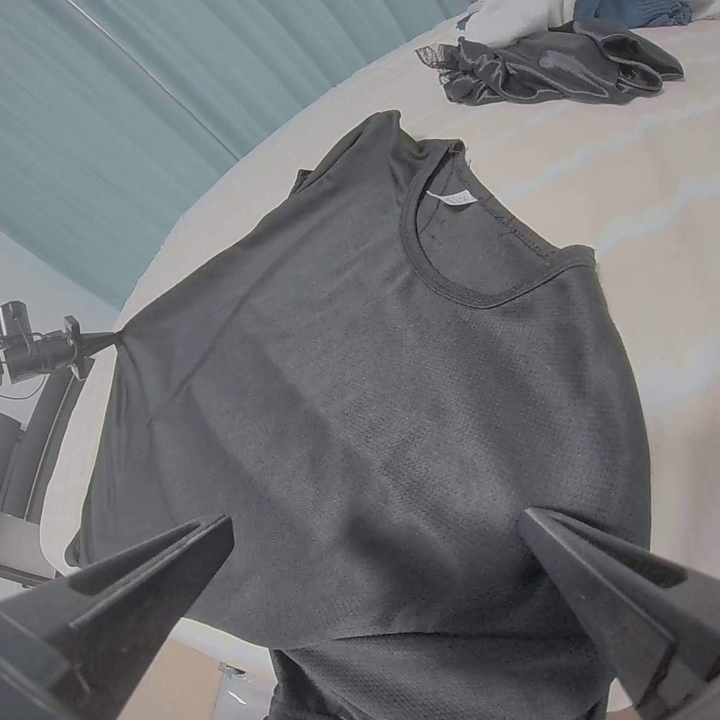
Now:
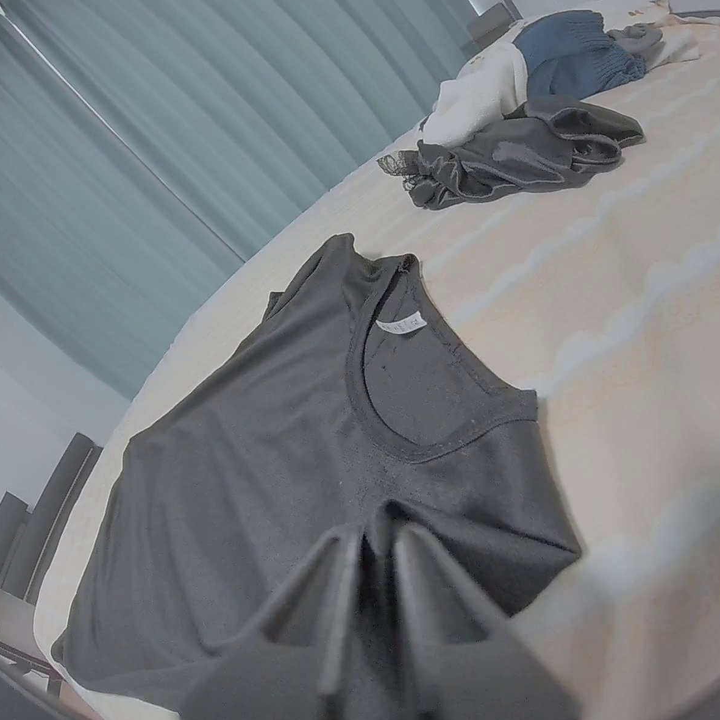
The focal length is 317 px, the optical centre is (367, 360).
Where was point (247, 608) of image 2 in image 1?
[306, 454]
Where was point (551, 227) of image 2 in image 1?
[594, 133]
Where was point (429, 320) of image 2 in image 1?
[479, 198]
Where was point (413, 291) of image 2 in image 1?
[459, 172]
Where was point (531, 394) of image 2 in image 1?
[590, 250]
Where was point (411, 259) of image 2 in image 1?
[459, 143]
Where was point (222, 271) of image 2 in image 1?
[216, 170]
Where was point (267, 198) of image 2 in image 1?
[268, 93]
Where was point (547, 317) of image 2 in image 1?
[593, 203]
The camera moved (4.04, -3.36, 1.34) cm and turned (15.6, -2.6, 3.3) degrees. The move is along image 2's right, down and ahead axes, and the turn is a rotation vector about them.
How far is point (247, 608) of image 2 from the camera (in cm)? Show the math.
In image 1: (306, 454)
Lens distortion: too large to triangulate
Estimated depth: about 13.2 cm
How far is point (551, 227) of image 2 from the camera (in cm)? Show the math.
In image 1: (594, 133)
Lens distortion: too large to triangulate
Estimated depth: about 18.4 cm
